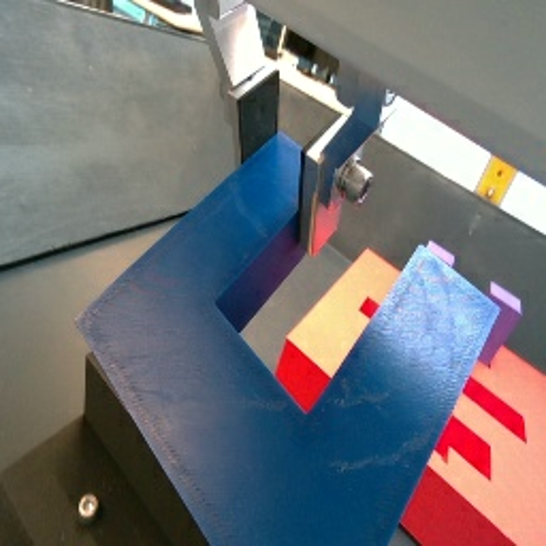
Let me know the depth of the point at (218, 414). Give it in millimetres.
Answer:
138 mm
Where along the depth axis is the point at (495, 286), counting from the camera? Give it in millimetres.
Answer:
349 mm
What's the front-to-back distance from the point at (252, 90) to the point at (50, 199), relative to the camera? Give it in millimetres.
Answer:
143 mm
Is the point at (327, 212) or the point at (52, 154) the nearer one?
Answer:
The point at (327, 212)
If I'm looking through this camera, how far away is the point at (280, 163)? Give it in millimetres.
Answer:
205 mm
